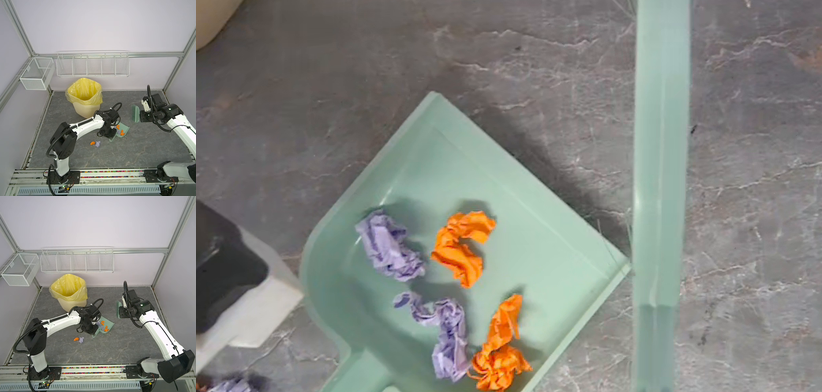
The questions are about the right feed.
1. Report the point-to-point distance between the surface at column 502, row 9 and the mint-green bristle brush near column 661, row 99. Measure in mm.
271 mm
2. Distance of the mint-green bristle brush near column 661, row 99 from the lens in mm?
94 mm
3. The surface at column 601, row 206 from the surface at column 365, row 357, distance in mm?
147 mm
